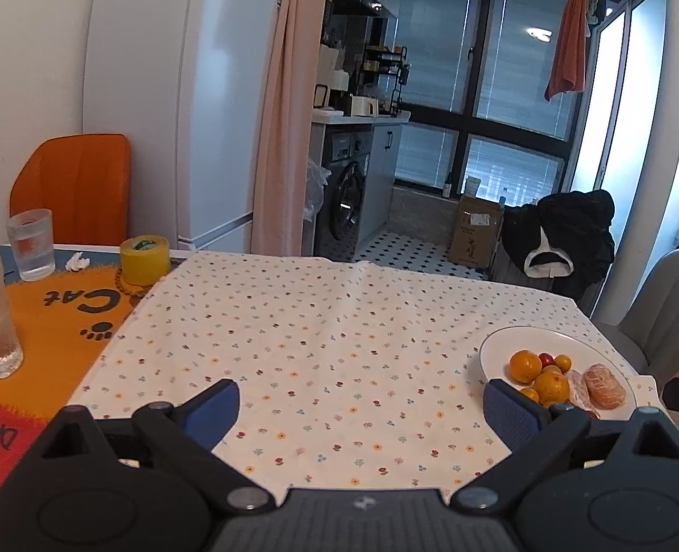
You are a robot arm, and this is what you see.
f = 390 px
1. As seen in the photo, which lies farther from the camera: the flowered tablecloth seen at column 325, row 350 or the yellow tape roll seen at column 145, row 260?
I think the yellow tape roll.
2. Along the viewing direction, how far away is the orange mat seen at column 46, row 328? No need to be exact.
Estimated at 40 cm.
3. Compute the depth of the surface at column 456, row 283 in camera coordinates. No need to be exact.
66 cm from the camera.
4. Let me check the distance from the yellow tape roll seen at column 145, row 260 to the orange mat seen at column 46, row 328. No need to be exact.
About 18 cm apart.
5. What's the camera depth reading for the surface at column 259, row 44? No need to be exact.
It's roughly 106 cm from the lens.
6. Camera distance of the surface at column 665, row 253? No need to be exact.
Estimated at 107 cm.
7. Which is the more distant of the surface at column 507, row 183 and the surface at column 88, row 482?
The surface at column 507, row 183 is more distant.
